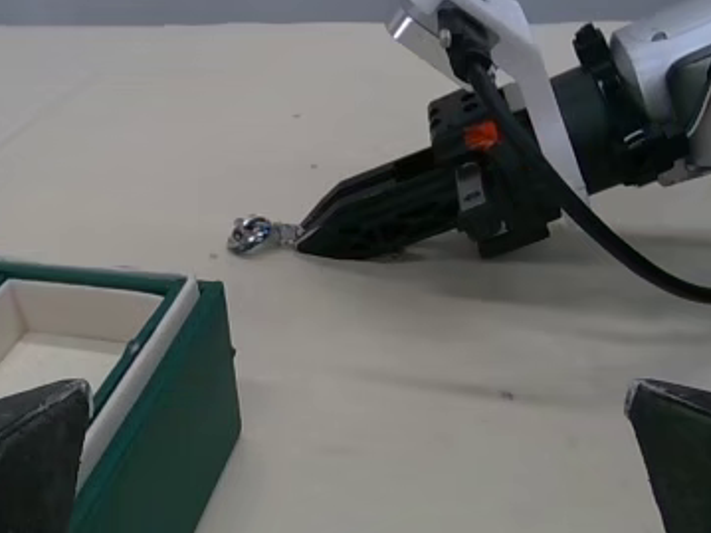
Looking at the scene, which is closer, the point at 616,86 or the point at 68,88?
the point at 616,86

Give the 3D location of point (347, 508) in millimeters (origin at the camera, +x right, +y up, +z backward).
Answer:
(-2, -68, -215)

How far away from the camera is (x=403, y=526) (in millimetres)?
209

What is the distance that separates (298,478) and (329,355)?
0.191 feet

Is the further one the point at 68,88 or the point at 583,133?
the point at 68,88

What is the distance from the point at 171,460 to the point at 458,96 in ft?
0.59

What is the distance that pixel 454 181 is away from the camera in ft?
0.97

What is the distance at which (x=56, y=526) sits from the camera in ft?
0.28

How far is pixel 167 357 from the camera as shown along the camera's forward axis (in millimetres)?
189

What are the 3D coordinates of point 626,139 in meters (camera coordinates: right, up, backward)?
(0.094, 0.043, -0.283)

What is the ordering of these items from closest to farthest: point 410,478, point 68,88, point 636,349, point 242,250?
1. point 410,478
2. point 636,349
3. point 242,250
4. point 68,88

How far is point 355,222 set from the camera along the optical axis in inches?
12.52

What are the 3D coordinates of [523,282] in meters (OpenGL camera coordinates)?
(0.064, -0.007, -0.309)

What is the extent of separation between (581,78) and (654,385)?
214mm

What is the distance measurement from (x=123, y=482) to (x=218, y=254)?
182 millimetres

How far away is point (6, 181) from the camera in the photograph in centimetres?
41.4

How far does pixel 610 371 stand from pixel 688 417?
183 millimetres

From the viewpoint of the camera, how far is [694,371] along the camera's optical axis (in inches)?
10.31

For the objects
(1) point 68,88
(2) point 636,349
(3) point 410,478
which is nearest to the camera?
(3) point 410,478

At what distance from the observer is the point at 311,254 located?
1.089 feet

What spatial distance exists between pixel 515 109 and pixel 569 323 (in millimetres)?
78

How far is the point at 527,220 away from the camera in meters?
0.29

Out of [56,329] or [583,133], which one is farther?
[583,133]
